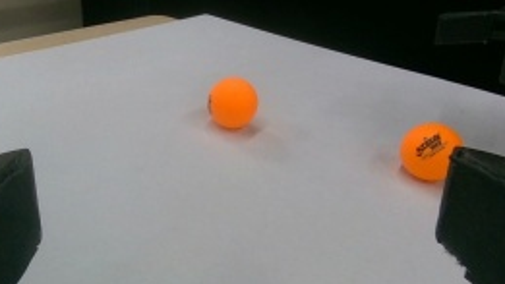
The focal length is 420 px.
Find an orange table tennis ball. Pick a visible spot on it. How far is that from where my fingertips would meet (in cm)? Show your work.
Where the fingertips would meet: at (231, 165), depth ≈ 11.4 cm
Orange table tennis ball: at (430, 142), depth ≈ 27.7 cm
Forward = object depth - fingertip depth = 27.7 - 11.4 = 16.3 cm
Right of the fingertips ≈ 14.6 cm
Down from the fingertips ≈ -0.4 cm
Distance = sqrt(forward^2 + right^2 + down^2) = sqrt(16.3^2 + 14.6^2 + (-0.4)^2) = 21.9 cm
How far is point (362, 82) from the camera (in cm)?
46.5
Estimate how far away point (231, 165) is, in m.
0.295
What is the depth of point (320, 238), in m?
0.239
